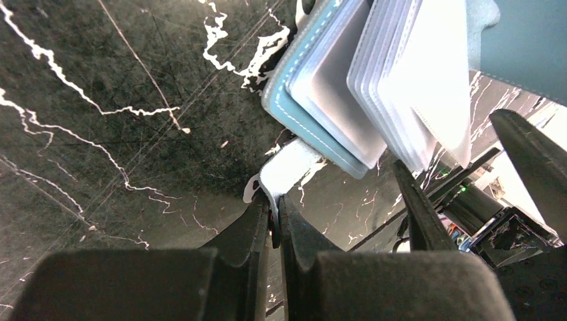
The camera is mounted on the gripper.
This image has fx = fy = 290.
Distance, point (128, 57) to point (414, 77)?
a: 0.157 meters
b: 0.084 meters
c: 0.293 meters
b
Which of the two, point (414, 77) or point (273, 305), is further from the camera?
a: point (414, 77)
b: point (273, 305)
b
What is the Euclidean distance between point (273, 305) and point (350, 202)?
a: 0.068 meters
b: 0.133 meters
b
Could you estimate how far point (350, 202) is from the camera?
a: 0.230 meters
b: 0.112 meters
a
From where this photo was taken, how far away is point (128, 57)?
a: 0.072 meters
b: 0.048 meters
a
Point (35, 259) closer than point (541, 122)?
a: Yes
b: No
a
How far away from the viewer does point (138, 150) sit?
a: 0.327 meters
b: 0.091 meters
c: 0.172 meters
b
